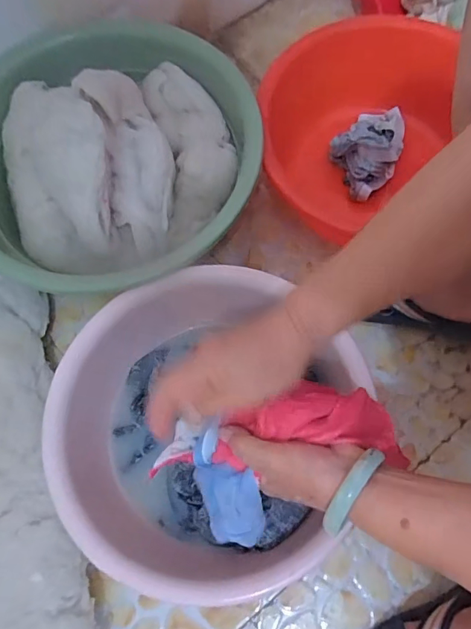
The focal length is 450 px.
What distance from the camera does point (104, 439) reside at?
2.069ft

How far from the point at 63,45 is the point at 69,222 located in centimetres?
28.8

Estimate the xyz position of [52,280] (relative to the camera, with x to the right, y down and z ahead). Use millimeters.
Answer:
(-233, -39, 599)

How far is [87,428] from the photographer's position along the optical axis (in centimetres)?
62.4

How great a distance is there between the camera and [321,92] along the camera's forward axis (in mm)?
808

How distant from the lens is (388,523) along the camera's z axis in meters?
0.304

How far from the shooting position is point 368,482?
32.9 centimetres

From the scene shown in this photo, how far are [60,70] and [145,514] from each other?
0.683 metres

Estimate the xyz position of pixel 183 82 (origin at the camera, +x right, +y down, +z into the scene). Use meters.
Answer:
(-0.079, -0.359, 0.746)

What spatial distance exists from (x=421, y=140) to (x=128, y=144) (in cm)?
53.4

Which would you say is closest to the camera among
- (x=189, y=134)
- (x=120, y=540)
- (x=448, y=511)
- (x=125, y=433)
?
(x=448, y=511)

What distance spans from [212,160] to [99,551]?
0.549m

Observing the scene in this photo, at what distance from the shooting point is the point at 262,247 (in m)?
0.787

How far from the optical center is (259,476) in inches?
14.58

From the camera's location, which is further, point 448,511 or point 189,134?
point 189,134

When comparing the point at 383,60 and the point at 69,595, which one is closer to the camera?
the point at 69,595

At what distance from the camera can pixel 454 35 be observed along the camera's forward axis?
749 millimetres

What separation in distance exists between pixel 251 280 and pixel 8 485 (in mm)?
417

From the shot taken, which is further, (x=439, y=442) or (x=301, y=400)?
(x=439, y=442)

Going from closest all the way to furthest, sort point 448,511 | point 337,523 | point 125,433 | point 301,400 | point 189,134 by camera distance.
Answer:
point 448,511, point 337,523, point 301,400, point 125,433, point 189,134

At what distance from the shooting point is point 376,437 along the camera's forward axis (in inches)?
15.48

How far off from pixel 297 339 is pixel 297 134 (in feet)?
2.075

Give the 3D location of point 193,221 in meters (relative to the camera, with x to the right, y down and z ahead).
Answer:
(-0.060, -0.133, 0.679)
